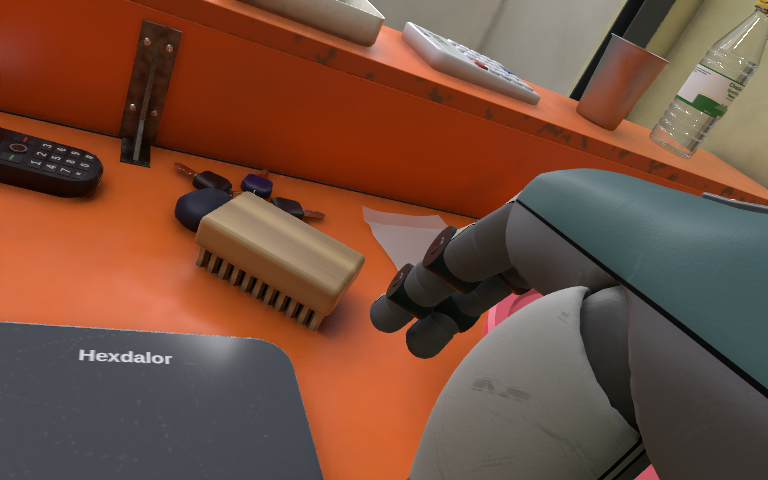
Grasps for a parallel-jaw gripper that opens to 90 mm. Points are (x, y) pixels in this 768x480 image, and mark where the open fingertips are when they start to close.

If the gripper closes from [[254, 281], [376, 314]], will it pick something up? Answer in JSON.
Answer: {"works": false, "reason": "finger_hits_object"}

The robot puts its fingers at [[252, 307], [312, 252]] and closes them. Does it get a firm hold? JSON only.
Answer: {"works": true}

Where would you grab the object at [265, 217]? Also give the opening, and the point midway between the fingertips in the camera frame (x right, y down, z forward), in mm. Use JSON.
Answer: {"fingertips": [[243, 297], [353, 283]], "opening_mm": 90, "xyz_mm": [-55, 34, 387]}

